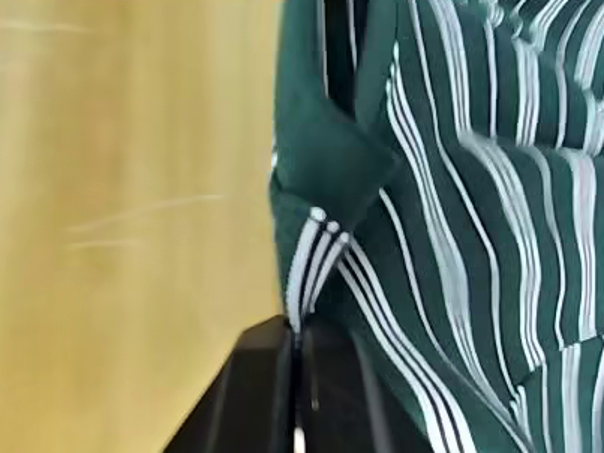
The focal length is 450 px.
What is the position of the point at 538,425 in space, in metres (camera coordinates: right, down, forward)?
(0.093, 0.079, 0.181)

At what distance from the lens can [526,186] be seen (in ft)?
0.656

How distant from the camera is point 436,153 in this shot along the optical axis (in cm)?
18.3

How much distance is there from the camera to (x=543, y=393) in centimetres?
18.8

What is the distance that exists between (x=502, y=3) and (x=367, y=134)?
5.10 inches

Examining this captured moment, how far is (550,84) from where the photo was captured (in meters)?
0.244

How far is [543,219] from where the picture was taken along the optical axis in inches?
7.89

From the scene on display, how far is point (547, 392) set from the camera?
0.620ft

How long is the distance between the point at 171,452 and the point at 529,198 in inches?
7.21

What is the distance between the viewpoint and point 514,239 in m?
0.191

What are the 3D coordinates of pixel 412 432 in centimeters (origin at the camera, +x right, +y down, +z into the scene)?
(1.6, 2.9, 6.3)

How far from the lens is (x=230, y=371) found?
69 mm

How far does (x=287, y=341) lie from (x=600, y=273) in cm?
19.3

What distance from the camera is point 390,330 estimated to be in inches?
5.87

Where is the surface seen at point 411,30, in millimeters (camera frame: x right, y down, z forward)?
(43, -77, 202)
